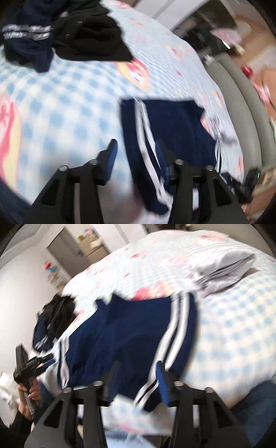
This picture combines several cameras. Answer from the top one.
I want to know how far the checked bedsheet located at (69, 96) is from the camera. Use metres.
Around 0.147 m.

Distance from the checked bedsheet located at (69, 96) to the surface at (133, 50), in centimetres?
Around 28.6 cm.

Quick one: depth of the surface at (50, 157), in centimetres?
Around 9.7 cm.

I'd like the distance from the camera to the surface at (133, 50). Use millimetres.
Around 330 mm.

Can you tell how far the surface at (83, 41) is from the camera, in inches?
Around 7.0 in.

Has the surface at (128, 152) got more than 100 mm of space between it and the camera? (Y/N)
Y.

